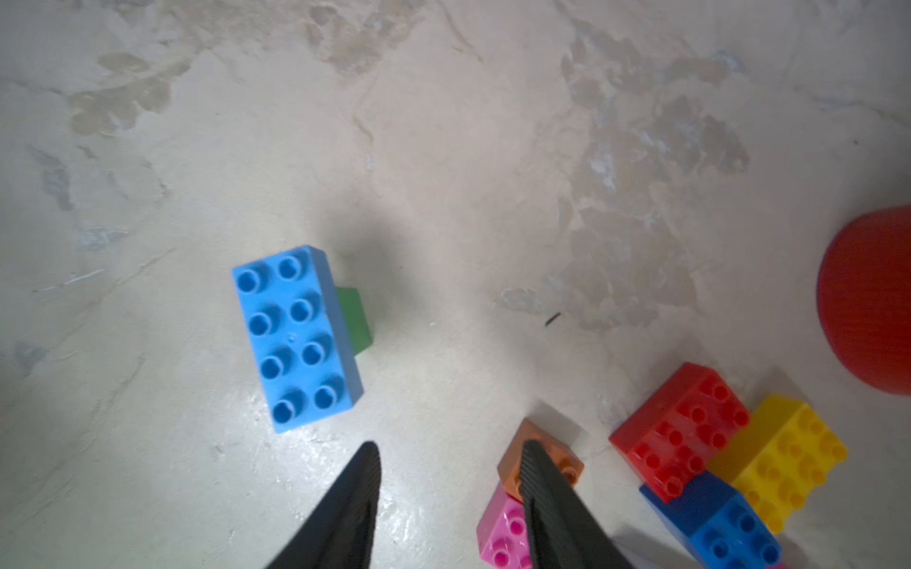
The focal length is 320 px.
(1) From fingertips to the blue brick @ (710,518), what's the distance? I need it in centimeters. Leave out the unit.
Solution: 14.3
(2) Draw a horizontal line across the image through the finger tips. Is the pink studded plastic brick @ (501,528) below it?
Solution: yes
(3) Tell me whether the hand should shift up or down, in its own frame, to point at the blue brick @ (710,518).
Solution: down
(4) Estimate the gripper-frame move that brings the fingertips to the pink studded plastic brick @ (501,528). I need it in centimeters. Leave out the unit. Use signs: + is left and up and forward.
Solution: (-2.5, -9.2, 3.2)
